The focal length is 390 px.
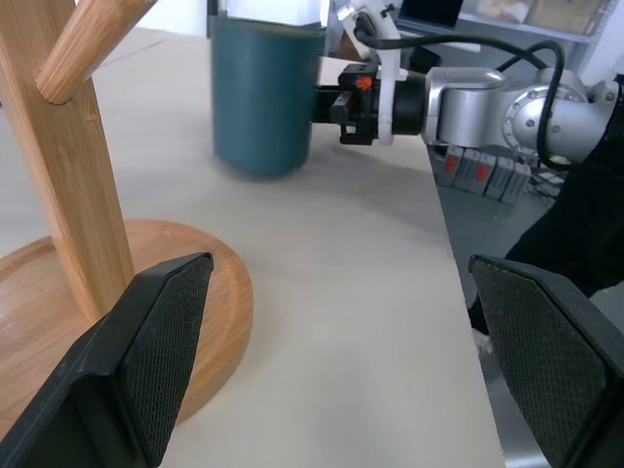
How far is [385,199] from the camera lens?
301 millimetres

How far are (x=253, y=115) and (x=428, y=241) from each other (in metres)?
0.152

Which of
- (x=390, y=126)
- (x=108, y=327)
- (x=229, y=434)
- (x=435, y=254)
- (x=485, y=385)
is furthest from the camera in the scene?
(x=390, y=126)

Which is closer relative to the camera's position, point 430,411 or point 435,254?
point 430,411

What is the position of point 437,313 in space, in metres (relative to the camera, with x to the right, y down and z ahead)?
(0.070, 0.044, 0.216)

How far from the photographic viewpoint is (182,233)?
8.61 inches

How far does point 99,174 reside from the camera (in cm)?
13.2

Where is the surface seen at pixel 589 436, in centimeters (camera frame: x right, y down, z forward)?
(4.4, 3.2, 6.1)

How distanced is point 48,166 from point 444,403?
0.582 feet

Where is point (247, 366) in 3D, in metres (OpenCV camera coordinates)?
(-0.029, 0.059, 0.171)

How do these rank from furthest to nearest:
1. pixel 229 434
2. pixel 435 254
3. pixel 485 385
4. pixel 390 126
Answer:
1. pixel 390 126
2. pixel 435 254
3. pixel 485 385
4. pixel 229 434

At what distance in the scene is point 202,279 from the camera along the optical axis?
9.6cm

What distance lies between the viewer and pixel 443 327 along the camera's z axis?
0.207 meters

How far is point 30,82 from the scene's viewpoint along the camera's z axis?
0.342 ft

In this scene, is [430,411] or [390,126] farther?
[390,126]

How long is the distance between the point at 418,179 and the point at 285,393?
0.747 ft

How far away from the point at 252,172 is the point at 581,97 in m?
0.250

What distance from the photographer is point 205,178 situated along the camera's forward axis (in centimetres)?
29.2

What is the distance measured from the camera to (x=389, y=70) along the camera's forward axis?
30.1 cm

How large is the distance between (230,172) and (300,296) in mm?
139

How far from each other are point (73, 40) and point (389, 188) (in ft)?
0.821

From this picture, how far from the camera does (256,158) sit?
29.0 centimetres
